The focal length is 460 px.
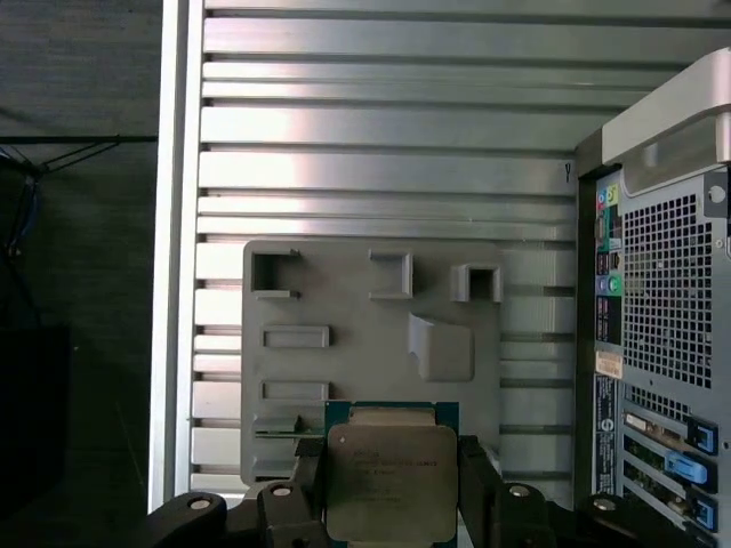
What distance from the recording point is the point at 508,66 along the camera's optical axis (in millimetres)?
394

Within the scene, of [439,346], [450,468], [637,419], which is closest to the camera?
[450,468]

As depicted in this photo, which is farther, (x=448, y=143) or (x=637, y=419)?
(x=448, y=143)

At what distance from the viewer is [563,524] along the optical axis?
106 mm

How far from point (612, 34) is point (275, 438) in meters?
0.454

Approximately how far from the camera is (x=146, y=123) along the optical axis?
1.265 metres

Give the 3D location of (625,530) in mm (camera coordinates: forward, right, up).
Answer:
(97, 57, -55)

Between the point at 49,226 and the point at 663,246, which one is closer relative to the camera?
the point at 663,246

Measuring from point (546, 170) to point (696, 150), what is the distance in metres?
0.138

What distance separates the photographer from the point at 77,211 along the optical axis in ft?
4.081

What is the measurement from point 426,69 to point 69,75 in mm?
1313

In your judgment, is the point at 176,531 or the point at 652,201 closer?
the point at 176,531

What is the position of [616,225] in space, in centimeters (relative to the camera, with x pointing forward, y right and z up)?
(34.2, 19.2, 4.1)

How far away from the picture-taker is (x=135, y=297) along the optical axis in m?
1.234

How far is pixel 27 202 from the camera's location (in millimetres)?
1175

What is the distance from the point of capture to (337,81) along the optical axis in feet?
1.295

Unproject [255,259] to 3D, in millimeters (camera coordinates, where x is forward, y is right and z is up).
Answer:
(349, -83, 15)

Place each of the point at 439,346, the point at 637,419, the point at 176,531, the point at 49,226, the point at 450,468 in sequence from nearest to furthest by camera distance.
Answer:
the point at 176,531 → the point at 450,468 → the point at 439,346 → the point at 637,419 → the point at 49,226

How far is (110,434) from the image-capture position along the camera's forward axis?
47.92 inches

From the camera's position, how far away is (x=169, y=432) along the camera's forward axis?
0.389 meters

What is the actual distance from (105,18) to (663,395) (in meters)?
1.585

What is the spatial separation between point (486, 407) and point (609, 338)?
112 millimetres

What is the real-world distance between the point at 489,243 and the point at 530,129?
0.351 feet
